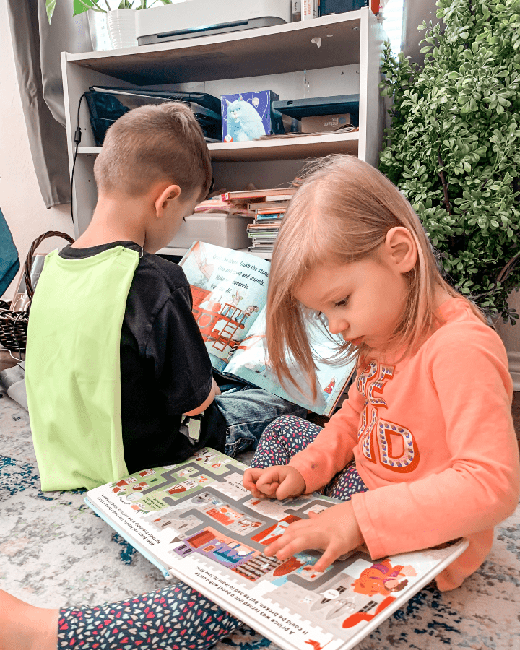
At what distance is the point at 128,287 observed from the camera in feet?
2.71

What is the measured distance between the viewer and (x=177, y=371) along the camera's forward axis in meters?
0.87

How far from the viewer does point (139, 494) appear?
2.49 feet

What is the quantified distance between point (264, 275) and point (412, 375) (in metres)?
0.77

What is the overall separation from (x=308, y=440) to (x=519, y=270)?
0.81 metres

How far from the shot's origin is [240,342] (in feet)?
4.33

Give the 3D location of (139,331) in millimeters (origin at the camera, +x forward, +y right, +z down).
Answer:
(838, -192, 10)

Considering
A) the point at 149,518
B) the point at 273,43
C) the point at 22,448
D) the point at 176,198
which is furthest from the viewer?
the point at 273,43

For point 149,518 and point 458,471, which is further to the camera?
point 149,518

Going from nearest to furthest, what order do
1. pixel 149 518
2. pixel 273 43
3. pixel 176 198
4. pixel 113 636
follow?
pixel 113 636, pixel 149 518, pixel 176 198, pixel 273 43

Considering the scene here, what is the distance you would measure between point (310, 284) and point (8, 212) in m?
2.24

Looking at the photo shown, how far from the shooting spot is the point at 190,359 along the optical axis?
0.87 m

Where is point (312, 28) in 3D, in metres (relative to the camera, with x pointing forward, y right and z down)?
(1.32, 0.13, -0.75)

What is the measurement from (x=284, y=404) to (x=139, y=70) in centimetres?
126

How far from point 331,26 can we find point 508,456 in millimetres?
1177

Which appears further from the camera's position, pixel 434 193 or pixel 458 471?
pixel 434 193

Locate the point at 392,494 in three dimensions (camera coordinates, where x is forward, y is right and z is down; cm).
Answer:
(56, 14, 18)

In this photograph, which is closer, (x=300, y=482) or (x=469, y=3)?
(x=300, y=482)

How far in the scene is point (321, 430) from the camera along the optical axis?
879 millimetres

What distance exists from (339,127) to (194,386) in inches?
34.6

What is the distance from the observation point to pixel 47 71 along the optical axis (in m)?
1.89

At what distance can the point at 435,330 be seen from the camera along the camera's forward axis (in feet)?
2.09

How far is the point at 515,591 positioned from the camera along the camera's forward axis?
0.69 m
